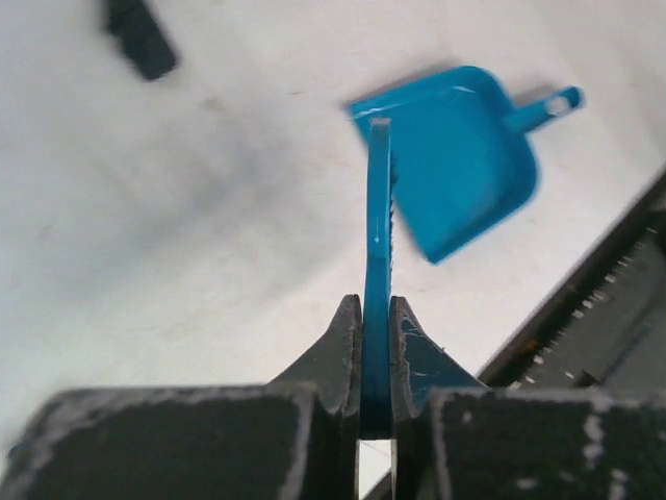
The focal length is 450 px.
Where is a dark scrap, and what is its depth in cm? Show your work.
Location: (131, 23)
Opposite edges: (119, 47), (158, 24)
Size in pixels = √((158 - 119)² + (47 - 24)²) = 45 px
True size ≈ 2.7 cm
Depth = focal length × true size / size in pixels = 450 × 2.7 / 45 = 27.0 cm
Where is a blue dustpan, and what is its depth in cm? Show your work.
Location: (465, 171)
Opposite edges: (448, 69), (519, 207)
Size in pixels = √((519 - 448)² + (207 - 69)²) = 155 px
True size ≈ 11.6 cm
Depth = focal length × true size / size in pixels = 450 × 11.6 / 155 = 33.7 cm
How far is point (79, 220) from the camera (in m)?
0.261
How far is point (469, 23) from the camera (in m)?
0.358
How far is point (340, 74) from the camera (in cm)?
32.0
